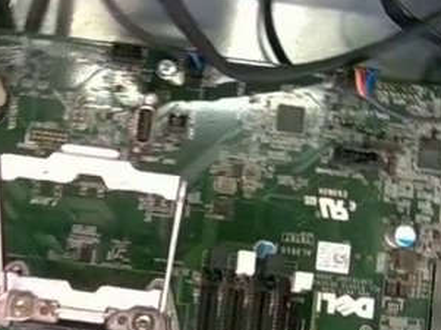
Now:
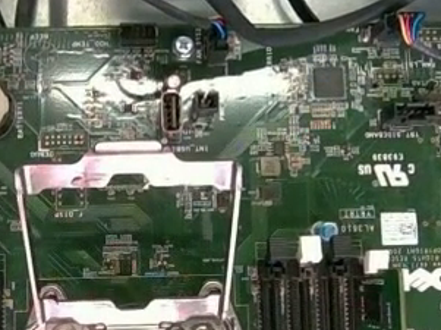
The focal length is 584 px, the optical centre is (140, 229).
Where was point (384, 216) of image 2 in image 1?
[321, 244]
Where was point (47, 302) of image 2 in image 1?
[10, 275]
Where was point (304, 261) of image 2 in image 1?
[238, 272]
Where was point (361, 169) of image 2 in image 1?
[307, 199]
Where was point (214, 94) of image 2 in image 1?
[185, 115]
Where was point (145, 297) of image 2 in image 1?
[98, 283]
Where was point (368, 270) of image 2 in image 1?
[293, 289]
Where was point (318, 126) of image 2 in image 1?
[275, 156]
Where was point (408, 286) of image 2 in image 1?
[332, 309]
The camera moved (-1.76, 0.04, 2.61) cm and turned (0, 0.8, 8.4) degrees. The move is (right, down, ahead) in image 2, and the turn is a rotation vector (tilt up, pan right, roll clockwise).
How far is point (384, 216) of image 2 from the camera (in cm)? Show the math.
Same point in image 1: (321, 244)
Lens distortion: small
Corrected for the turn = (321, 244) rotated by (0, -0.8, -8.4) degrees = (312, 218)
Disparity in x = 312 - 384 = -72 px
Pixels from centre = 312 - 140 = 172 px
Depth = (focal length × move right - pixels from centre × move ahead) / disparity = (584 × (-1.76) - 172 × 2.61) / (-72) = (-1027.84 - 448.92) / (-72) = -1476.76 / (-72) = 20.5 cm
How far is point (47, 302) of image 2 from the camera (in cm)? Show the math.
Same point in image 1: (10, 275)
Lens distortion: small
Corrected for the turn = (10, 275) rotated by (0, -0.8, -8.4) degrees = (10, 294)
Disparity in x = 10 - 47 = -37 px
Pixels from centre = 10 - 140 = -130 px
Depth = (focal length × move right - pixels from centre × move ahead) / disparity = (584 × (-1.76) - (-130) × 2.61) / (-37) = (-1027.84 - (-339.3)) / (-37) = -688.54 / (-37) = 18.6 cm
